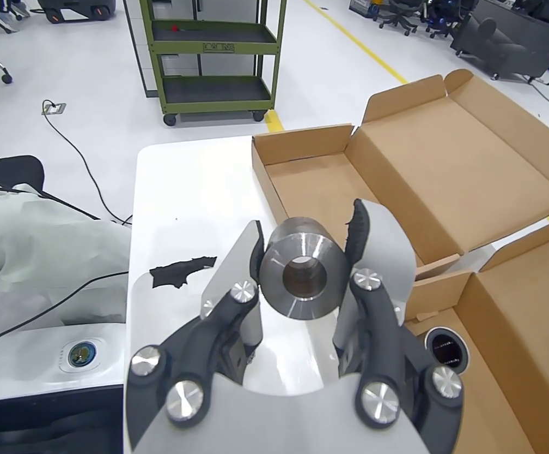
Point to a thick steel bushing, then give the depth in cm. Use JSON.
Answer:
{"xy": [301, 274], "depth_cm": 11.0}

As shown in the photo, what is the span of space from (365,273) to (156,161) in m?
0.511

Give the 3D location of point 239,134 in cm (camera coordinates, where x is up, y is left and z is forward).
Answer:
(53.6, 20.7, 151.6)

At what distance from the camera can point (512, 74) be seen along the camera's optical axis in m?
2.428

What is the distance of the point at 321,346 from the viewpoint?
0.316 meters

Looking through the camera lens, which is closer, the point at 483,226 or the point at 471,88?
the point at 483,226

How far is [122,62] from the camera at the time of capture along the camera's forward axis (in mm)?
1891

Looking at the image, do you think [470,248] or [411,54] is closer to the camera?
[470,248]

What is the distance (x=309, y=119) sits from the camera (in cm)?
165.2

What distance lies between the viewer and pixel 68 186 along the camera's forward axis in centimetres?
118.0

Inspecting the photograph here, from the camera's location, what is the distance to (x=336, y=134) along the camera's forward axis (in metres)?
0.499

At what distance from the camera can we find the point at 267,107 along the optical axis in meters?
1.521

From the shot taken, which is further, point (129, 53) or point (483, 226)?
point (129, 53)

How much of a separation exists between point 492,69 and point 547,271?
312.9 cm

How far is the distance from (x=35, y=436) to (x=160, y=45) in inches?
56.11

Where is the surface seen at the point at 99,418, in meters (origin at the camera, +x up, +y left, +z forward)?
(-0.399, 0.365, 0.544)

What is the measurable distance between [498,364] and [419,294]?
0.131 meters

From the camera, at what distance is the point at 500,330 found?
11.02 inches
